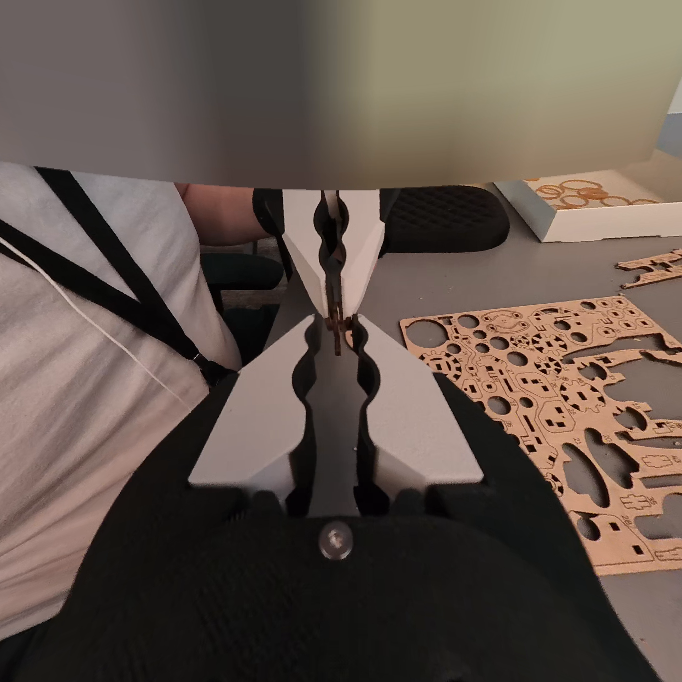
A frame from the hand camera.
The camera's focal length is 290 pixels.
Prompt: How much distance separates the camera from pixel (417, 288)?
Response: 0.26 m

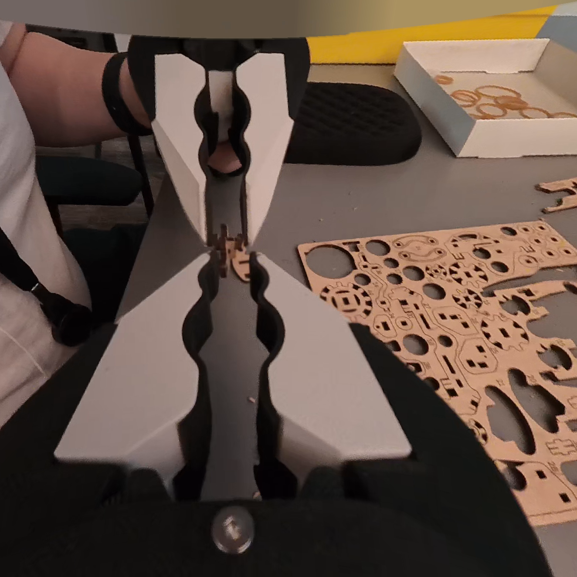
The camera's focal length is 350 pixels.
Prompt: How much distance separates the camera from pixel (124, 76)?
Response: 0.27 m

